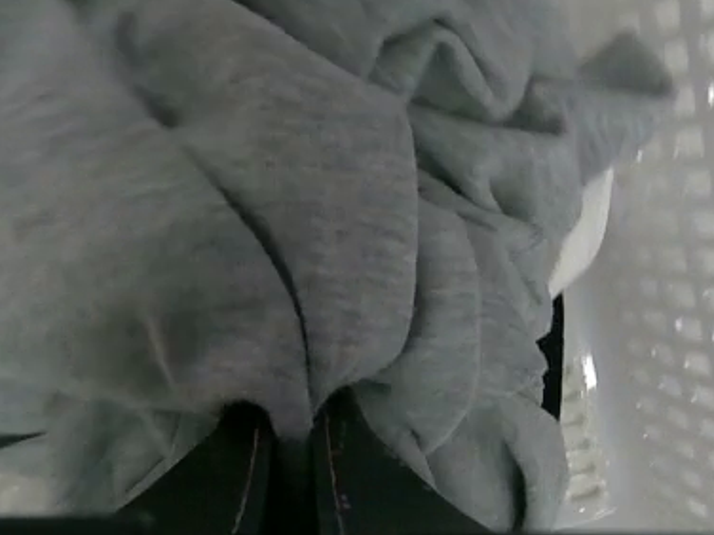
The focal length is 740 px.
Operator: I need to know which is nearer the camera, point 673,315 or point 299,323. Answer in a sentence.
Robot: The closer one is point 299,323.
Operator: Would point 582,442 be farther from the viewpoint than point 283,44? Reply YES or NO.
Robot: YES
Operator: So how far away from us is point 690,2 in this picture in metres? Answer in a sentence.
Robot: The depth is 0.175 m.
